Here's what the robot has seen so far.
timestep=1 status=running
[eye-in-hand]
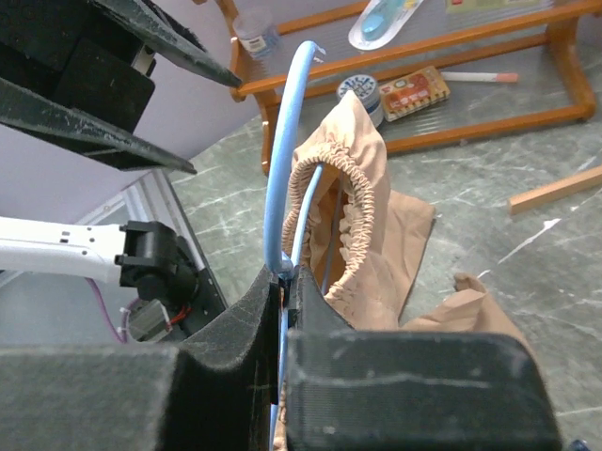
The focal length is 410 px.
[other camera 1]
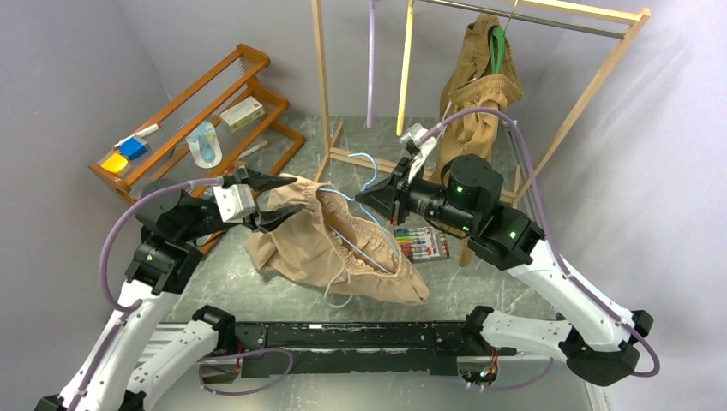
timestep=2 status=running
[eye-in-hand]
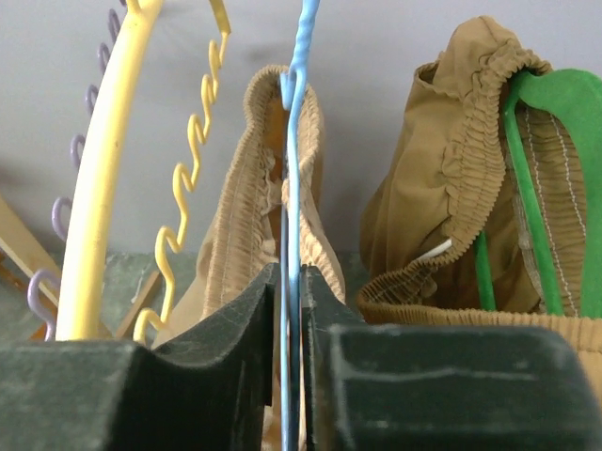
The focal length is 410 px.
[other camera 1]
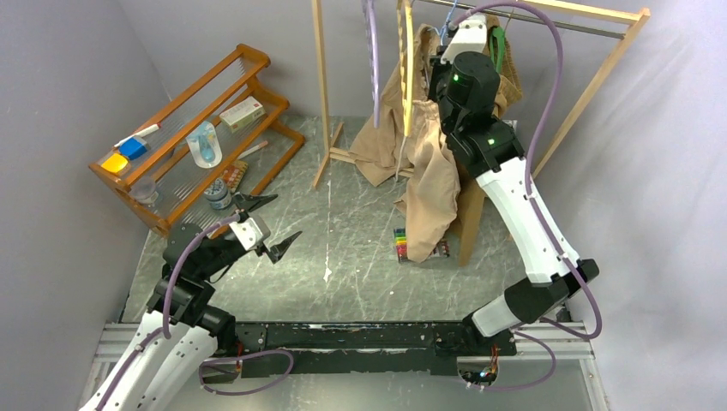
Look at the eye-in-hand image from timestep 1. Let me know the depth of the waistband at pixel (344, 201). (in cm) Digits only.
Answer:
24.1
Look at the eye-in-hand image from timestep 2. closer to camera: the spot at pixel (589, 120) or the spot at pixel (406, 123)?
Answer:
spot at pixel (589, 120)
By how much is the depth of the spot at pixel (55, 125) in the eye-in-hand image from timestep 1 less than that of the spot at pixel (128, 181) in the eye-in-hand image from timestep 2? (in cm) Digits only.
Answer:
39.1
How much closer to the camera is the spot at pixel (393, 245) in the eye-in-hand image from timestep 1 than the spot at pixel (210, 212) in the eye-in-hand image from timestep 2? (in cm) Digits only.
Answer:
8.7
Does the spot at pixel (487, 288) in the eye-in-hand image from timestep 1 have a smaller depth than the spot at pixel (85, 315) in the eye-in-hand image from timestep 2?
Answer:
no
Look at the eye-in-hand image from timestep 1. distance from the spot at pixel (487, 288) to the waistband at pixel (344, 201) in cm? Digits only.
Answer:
34.1
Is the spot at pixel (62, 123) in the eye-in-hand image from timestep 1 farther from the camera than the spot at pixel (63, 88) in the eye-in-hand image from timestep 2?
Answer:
no
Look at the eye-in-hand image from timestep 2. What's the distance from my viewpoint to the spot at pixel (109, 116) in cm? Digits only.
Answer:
14.1
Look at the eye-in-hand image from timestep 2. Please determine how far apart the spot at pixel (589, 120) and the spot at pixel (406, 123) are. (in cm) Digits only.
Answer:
18.0
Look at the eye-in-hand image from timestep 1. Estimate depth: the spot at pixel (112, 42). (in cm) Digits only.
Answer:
23.4
